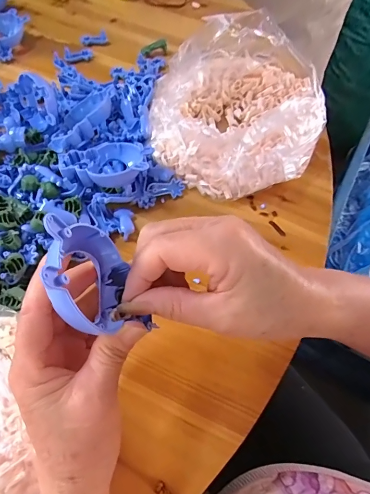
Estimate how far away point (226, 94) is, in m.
0.35
